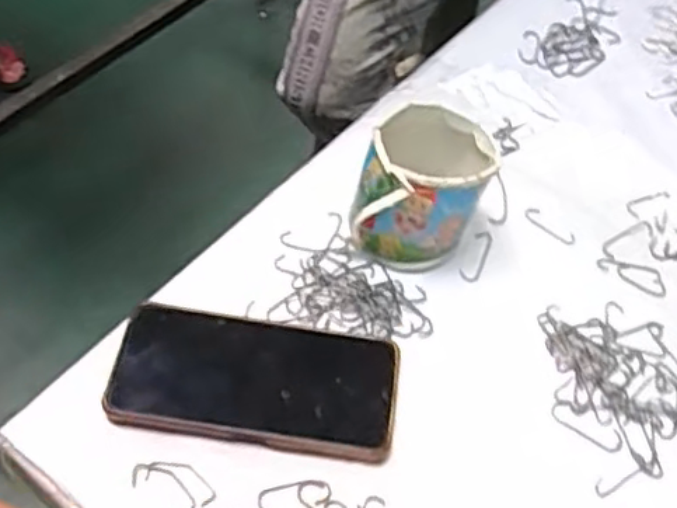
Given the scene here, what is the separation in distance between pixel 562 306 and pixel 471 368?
0.081m

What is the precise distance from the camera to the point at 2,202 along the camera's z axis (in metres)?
1.666

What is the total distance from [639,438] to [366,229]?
0.694 feet

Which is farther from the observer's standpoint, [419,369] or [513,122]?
[513,122]

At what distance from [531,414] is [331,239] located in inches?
7.01

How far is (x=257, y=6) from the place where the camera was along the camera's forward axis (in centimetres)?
208.8

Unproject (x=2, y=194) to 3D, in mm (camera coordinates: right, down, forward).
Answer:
(-693, -123, 1667)

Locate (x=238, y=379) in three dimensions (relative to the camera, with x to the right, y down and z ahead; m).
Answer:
(-0.059, 0.075, 0.485)

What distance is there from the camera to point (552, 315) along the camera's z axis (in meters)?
0.540

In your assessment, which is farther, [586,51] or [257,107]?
[257,107]

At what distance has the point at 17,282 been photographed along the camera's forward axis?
64.45 inches

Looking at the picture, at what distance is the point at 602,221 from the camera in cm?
59.3

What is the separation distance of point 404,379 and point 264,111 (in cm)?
137.0

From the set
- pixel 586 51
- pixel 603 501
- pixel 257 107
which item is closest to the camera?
pixel 603 501

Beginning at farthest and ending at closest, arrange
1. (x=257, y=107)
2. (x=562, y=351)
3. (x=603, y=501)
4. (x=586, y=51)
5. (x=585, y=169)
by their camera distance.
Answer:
(x=257, y=107) > (x=586, y=51) > (x=585, y=169) > (x=562, y=351) > (x=603, y=501)

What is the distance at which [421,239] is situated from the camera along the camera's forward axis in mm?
540

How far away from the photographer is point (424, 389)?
1.650ft

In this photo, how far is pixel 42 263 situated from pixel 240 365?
1.285m

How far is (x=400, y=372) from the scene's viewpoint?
50.0cm

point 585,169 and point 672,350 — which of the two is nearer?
point 672,350

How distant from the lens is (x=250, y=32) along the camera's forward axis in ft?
6.937

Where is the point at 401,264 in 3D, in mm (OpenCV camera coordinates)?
(43, 7, 554)

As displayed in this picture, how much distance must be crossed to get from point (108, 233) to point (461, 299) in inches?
50.52
